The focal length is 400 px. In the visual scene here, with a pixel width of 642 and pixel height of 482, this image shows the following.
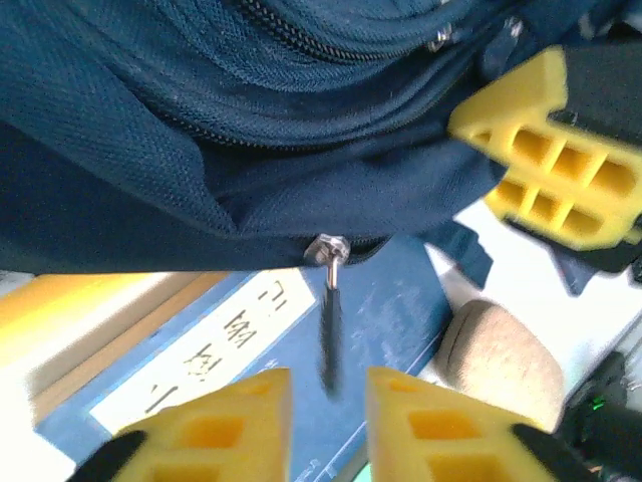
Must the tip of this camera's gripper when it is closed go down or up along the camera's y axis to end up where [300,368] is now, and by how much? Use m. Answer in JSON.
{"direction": "down", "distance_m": 0.024}

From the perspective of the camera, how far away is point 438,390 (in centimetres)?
7.7

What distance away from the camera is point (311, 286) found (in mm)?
183

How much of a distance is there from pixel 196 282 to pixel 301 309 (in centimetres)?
4.9

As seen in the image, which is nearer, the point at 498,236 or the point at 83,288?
the point at 83,288

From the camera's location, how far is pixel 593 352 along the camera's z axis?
0.402 m

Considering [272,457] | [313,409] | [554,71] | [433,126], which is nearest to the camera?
[272,457]

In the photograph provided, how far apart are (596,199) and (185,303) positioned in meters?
0.141

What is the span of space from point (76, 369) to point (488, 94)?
6.68 inches

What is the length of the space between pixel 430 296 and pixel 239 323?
0.123m

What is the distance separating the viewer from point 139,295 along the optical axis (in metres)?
0.148

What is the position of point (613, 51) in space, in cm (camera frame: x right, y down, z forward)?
(8.9, -5.7, 11.9)

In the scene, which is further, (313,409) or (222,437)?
(313,409)

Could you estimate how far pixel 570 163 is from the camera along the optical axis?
11.7 cm

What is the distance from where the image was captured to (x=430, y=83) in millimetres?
134

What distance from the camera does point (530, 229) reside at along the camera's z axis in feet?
0.452

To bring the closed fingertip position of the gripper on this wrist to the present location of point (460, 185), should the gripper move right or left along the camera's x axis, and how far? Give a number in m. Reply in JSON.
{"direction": "right", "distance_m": 0.042}

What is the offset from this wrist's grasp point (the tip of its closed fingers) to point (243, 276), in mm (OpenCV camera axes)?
(-34, -20, 68)

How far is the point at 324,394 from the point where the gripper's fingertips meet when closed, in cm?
10.6

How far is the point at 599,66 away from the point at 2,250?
0.590 ft

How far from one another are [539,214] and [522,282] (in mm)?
201

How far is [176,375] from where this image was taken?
0.147 metres

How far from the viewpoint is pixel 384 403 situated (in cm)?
7.2

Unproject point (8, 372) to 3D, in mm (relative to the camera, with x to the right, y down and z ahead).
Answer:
(-101, 42, 126)

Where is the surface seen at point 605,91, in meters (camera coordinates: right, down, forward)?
(0.078, -0.041, 0.107)

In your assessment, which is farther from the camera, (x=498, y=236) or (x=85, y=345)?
(x=498, y=236)

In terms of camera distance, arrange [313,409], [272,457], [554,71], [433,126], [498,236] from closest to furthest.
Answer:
[272,457]
[554,71]
[433,126]
[313,409]
[498,236]
